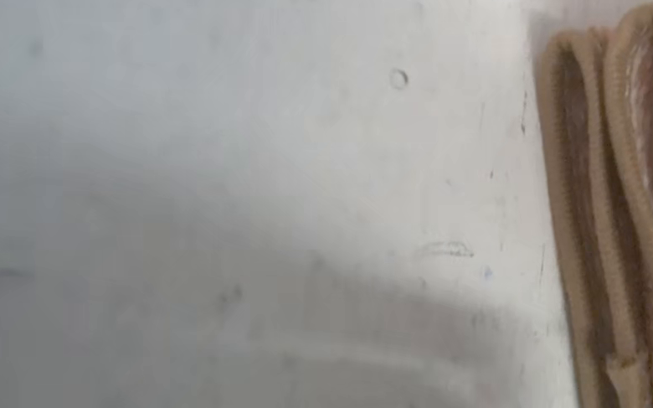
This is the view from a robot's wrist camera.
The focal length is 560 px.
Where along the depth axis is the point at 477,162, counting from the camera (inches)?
4.6
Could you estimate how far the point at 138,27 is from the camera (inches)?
3.8
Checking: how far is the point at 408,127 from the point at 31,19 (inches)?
2.3
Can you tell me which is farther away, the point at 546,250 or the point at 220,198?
point at 546,250
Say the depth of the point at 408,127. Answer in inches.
4.4
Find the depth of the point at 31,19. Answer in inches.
3.6
